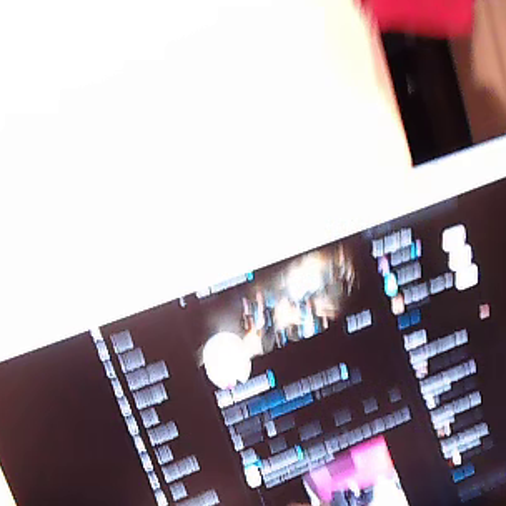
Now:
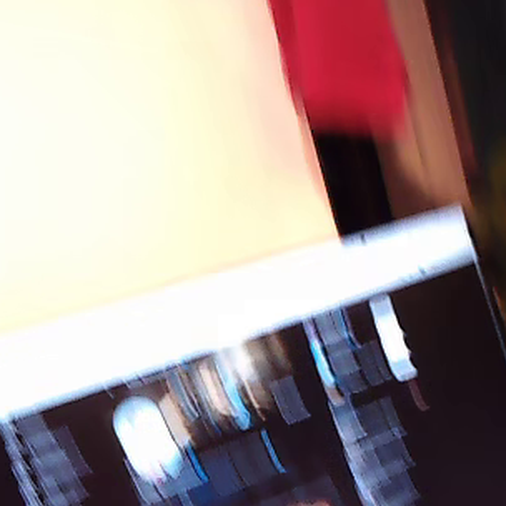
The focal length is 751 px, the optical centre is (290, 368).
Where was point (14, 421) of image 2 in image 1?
[103, 330]
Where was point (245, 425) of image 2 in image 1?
[309, 332]
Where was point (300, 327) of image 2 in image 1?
[364, 234]
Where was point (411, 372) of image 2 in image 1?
[474, 279]
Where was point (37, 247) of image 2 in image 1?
[114, 165]
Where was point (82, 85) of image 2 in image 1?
[152, 2]
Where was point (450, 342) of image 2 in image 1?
out of view
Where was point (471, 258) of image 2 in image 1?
out of view
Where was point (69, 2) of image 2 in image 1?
out of view
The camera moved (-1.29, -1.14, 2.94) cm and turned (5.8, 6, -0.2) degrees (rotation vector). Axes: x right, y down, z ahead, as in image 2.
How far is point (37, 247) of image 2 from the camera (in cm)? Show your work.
In image 1: (114, 165)
Lens distortion: small
Corrected for the turn = (114, 165) rotated by (-5.8, -6, 0.2) degrees = (34, 239)
Parallax in y = 239 - 247 = -8 px, too small to triangulate
Depth: about 66.8 cm
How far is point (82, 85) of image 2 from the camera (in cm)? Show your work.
In image 1: (152, 2)
Lens distortion: small
Corrected for the turn = (152, 2) rotated by (-5.8, -6, 0.2) degrees = (78, 84)
Parallax in x = 78 - 82 = -4 px, too small to triangulate
Depth: about 69.7 cm
